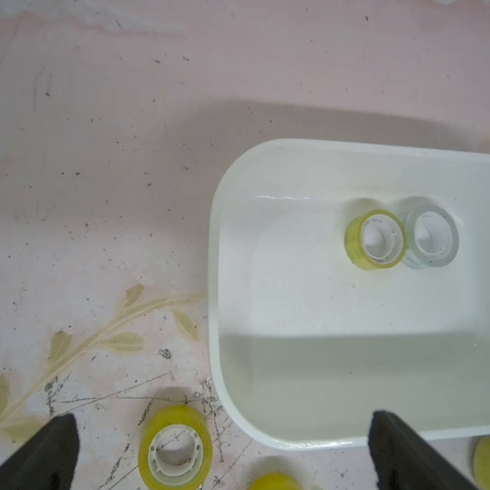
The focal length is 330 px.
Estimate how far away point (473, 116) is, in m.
0.301
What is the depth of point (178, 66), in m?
0.257
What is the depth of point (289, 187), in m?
0.250
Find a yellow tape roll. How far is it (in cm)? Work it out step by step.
Location: (169, 480)
Edges: (139, 451), (212, 451)
Size in the image = 212 − 139 = 73 px
Actual size ≈ 4.6 cm
Distance = focal length × actual size ÷ size in the image = 330 × 4.6 ÷ 73 = 20.8 cm
